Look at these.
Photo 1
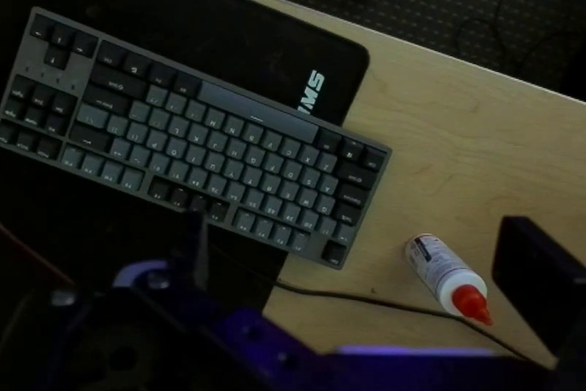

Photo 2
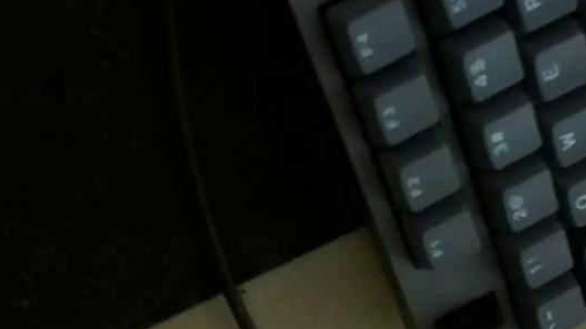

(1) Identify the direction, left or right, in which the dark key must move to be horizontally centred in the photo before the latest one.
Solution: right
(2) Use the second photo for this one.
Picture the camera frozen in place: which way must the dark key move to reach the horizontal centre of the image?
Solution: left
